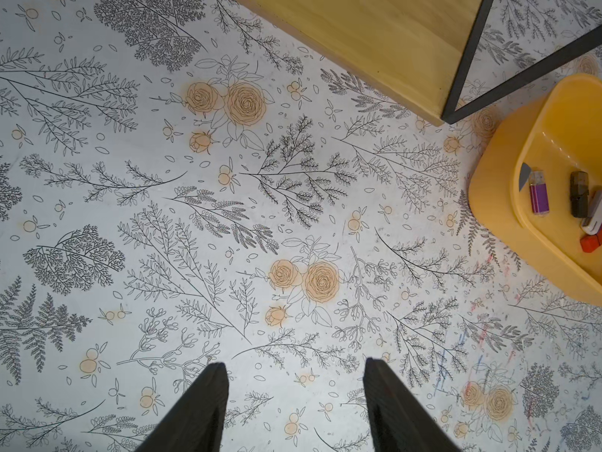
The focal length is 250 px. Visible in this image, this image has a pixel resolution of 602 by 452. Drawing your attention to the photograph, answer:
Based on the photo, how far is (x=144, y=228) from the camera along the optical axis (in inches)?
8.62

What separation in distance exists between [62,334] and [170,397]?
104mm

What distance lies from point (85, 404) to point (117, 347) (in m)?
0.051

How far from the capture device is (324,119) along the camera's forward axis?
0.258 meters

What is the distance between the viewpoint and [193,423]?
65mm

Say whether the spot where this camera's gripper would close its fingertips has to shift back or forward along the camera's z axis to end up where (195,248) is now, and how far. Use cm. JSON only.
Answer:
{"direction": "forward", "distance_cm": 13.4}

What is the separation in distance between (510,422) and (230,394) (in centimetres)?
33.6

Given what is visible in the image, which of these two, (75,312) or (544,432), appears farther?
(544,432)

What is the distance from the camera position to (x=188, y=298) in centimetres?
22.8

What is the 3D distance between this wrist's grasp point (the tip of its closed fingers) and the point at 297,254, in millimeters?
159

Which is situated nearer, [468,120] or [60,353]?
[60,353]

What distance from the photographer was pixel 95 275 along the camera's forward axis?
21.0 cm

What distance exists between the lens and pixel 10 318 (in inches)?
7.69

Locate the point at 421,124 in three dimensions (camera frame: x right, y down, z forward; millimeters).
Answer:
(131, -104, 284)

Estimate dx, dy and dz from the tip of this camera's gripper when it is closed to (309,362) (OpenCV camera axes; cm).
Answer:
(1.3, 7.8, 16.1)

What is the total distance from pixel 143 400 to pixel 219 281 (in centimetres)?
11.7

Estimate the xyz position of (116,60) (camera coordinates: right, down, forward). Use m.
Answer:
(-0.161, -0.134, 0.212)

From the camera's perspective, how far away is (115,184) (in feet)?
0.699

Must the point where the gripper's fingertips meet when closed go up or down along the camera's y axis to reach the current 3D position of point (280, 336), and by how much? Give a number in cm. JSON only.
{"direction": "down", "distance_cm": 5.1}

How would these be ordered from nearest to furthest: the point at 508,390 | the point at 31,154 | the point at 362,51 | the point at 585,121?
the point at 31,154, the point at 362,51, the point at 585,121, the point at 508,390

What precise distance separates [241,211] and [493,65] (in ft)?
1.080

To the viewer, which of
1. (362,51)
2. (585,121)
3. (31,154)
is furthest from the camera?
(585,121)

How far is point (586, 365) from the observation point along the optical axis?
13.51 inches

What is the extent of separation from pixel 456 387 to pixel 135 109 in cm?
42.7

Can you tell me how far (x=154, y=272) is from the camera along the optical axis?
22.1 centimetres

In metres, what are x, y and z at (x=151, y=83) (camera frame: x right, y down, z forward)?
(-0.133, -0.118, 0.219)
